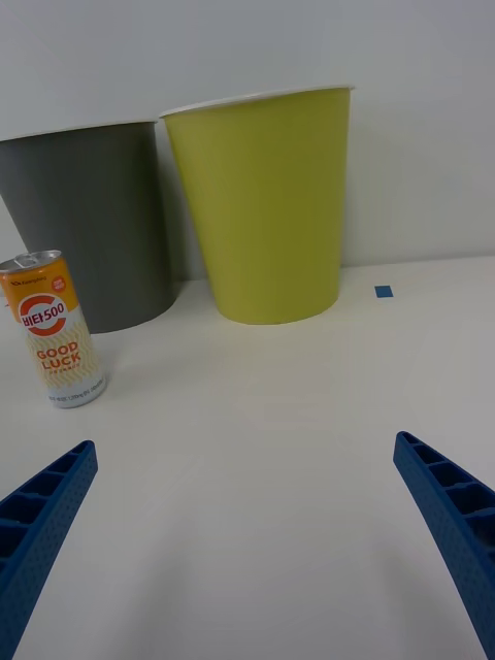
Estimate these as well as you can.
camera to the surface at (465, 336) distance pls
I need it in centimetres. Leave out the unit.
39.0
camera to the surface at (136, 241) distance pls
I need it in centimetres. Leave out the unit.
47.8
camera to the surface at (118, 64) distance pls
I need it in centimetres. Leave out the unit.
50.5
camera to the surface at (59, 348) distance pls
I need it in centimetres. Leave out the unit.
33.9
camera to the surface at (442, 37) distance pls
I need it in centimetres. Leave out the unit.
45.2
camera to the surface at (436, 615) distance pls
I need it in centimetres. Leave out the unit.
18.2
